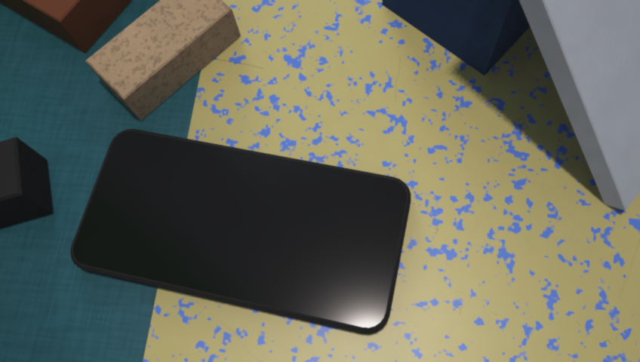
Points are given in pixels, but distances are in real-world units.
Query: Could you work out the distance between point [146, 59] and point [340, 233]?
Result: 12.3 cm
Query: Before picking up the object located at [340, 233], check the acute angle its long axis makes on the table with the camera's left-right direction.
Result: 13 degrees
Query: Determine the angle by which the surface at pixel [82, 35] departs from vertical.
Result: 0 degrees
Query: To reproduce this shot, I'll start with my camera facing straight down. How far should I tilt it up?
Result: 21 degrees
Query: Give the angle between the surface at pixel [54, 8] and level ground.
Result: 0 degrees
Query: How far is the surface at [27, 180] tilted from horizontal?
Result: 90 degrees
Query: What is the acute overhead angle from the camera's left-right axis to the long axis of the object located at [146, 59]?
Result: 45 degrees
